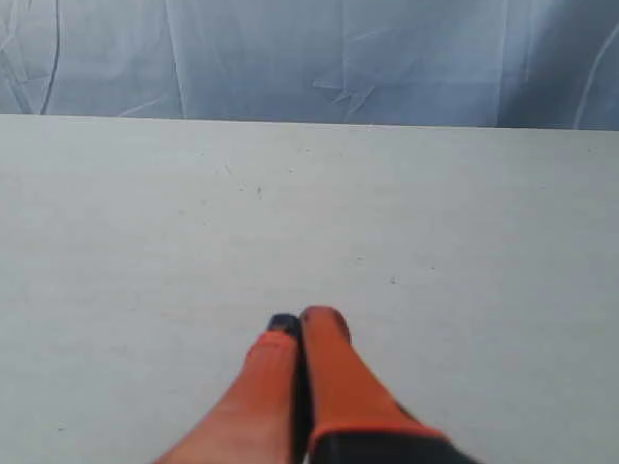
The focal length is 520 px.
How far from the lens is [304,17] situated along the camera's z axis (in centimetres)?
70.8

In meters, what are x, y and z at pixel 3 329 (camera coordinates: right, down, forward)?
(-0.215, 0.068, 0.371)

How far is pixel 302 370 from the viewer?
0.102 meters

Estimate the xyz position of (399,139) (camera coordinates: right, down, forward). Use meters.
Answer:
(0.109, -0.112, 0.635)

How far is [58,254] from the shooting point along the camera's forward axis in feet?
1.448

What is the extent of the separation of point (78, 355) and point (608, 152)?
586 millimetres

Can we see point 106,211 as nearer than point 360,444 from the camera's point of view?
No

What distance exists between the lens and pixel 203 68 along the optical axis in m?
0.761

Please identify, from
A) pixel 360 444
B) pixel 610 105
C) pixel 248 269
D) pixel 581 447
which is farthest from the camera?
pixel 610 105

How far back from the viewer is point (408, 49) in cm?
72.5

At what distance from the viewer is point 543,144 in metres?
0.626

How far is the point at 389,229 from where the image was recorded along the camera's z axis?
1.569ft

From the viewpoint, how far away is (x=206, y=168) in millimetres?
569

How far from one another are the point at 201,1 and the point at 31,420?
579mm

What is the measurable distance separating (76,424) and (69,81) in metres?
0.636

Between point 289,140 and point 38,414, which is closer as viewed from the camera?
point 38,414

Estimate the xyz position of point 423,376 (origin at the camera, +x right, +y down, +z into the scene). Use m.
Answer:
(0.073, 0.092, 0.345)

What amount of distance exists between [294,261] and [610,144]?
0.431 metres

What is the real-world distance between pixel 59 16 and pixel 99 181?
0.350 meters

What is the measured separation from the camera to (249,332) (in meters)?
0.373

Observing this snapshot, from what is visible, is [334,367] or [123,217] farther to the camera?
[123,217]

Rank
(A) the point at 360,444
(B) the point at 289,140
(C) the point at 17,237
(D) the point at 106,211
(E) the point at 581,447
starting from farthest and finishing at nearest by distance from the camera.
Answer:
(B) the point at 289,140
(D) the point at 106,211
(C) the point at 17,237
(E) the point at 581,447
(A) the point at 360,444

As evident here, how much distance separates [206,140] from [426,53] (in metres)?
0.333
